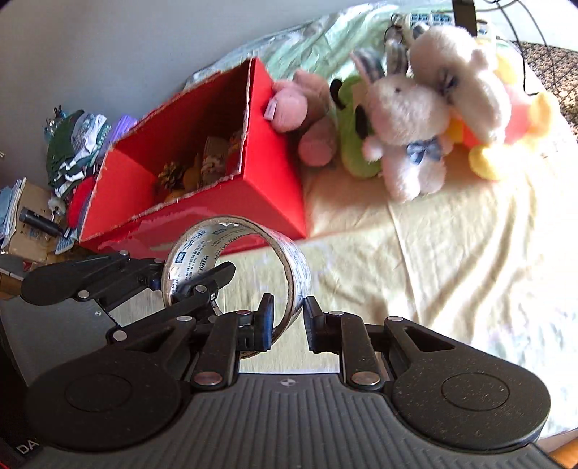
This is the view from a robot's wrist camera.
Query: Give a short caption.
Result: Gripper holding a clear ring near plush toys
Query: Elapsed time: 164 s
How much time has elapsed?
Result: 164 seconds have elapsed.
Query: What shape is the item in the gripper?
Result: A hollow ring or short cylinder
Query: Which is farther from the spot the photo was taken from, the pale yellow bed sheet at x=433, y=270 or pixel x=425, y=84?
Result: The pale yellow bed sheet at x=433, y=270 is the farther one.
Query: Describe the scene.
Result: A black gripper holds a clear, ring-shaped object with printed markings over a surface covered by a pale cloth. Behind it is an open red box with a few brownish items inside, and a row of plush toys sits to the right of the box. More assorted items are piled at the left edge.
